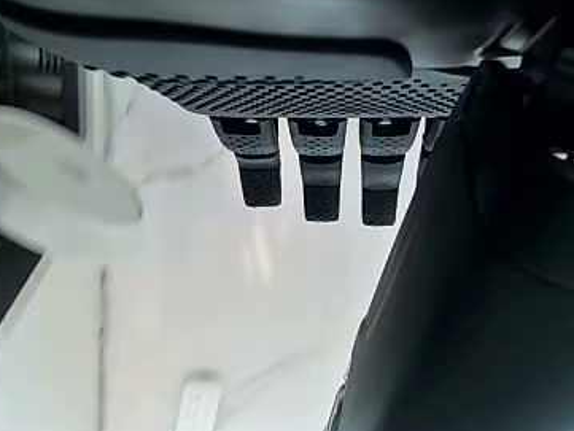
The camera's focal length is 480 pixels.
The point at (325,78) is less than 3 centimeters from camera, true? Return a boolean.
False
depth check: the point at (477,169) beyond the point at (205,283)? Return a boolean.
False
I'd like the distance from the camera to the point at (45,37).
7.2 centimeters.
